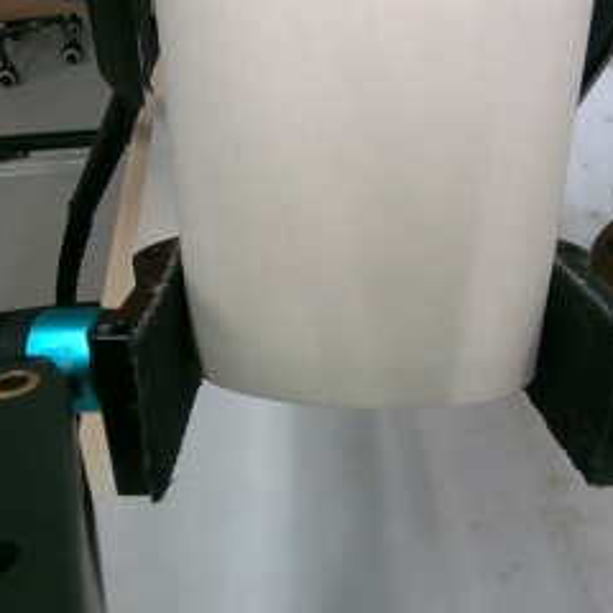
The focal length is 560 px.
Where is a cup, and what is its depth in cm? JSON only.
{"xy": [371, 192], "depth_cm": 7.0}
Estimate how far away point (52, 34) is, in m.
1.933
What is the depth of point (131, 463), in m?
0.078
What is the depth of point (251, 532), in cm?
16.8
